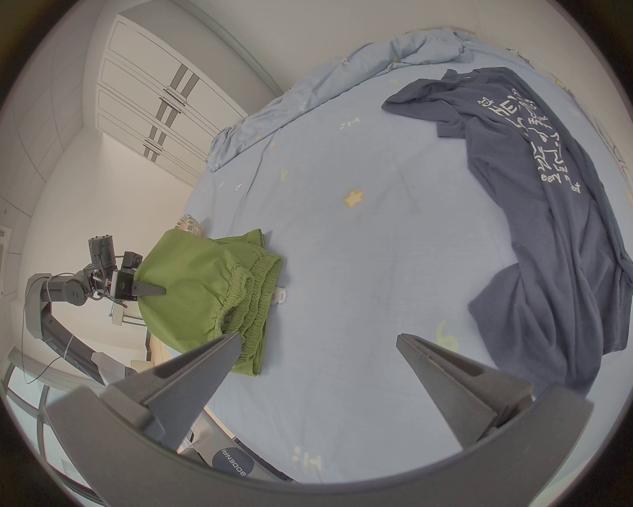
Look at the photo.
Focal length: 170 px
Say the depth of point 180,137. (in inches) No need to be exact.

About 46in.

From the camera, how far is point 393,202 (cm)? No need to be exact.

About 22cm.

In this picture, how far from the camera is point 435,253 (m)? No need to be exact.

About 0.17m.

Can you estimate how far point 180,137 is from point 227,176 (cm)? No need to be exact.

About 130cm.

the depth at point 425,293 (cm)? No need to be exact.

About 16cm.

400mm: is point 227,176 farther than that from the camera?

Yes.

